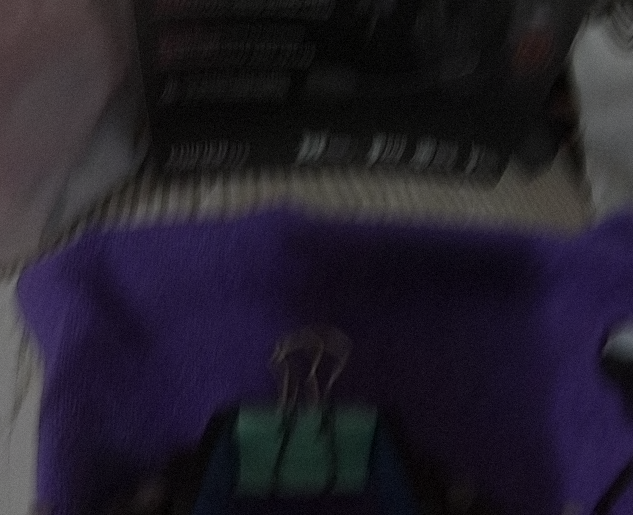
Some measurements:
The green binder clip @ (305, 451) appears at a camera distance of 10.3 centimeters.
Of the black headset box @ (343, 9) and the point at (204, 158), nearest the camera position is the black headset box @ (343, 9).
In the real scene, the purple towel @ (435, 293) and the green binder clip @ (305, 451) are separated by 8.2 centimeters, point to point.
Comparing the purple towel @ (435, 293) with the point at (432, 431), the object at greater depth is the purple towel @ (435, 293).
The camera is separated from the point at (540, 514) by 10.7 centimeters.
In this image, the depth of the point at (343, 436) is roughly 10.4 centimeters.
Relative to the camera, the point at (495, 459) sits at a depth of 12.0 centimeters.
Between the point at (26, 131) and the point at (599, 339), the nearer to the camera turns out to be the point at (26, 131).
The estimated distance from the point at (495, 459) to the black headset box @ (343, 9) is 18.5 centimeters.
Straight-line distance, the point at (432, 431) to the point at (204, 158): 15.9 centimeters.
